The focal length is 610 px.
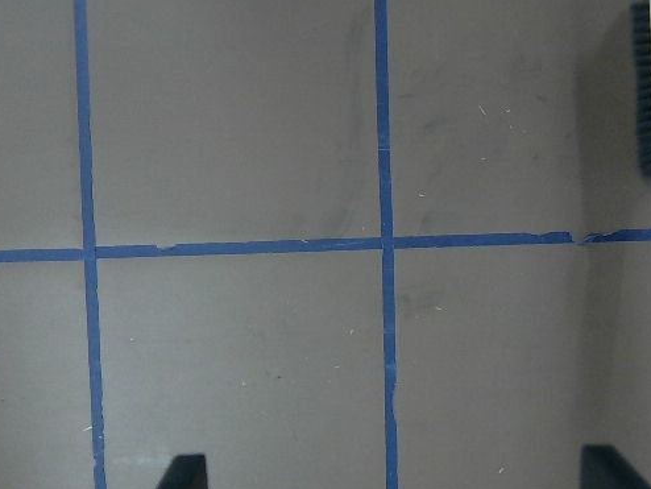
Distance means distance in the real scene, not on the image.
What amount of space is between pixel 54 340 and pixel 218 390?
141mm

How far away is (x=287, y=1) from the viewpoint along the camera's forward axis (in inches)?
19.40

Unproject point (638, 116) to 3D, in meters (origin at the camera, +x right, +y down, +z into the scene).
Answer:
(0.257, -0.105, 0.494)

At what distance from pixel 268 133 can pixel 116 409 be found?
0.857 feet

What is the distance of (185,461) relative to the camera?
0.14 meters

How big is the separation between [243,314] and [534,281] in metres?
0.24

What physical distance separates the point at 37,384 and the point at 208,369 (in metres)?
0.14

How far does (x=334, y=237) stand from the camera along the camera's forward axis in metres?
0.50

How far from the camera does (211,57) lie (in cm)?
49.6

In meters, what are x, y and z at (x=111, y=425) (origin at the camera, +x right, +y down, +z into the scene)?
(-0.179, 0.151, 0.516)

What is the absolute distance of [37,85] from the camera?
1.636ft

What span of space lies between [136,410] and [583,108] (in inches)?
17.54

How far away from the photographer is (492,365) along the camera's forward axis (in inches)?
20.03

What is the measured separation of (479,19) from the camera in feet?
1.61

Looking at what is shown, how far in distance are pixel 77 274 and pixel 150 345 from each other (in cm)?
8.4

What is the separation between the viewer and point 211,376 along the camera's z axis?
0.51 m

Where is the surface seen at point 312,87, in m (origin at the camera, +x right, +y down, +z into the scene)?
(-0.010, -0.127, 0.497)

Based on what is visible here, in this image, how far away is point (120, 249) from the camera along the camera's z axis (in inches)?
19.94
